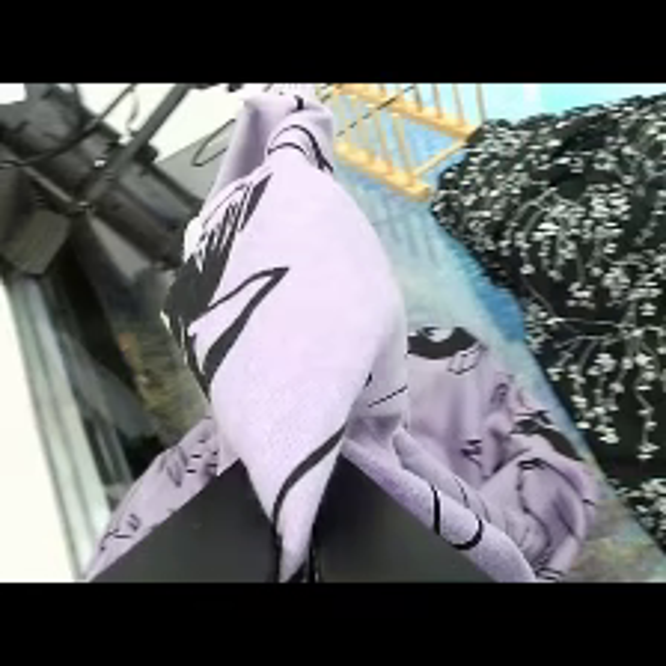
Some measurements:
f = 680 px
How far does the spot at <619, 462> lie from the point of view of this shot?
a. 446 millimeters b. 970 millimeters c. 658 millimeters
a. 446 millimeters
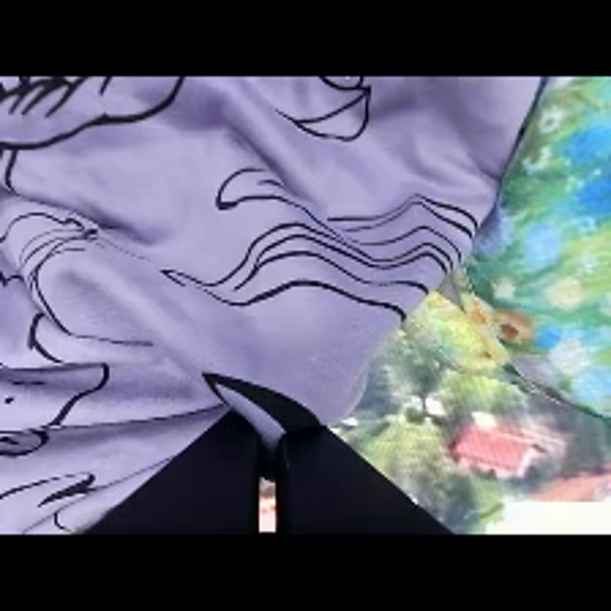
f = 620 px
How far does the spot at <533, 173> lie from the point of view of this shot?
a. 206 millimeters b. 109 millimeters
a. 206 millimeters
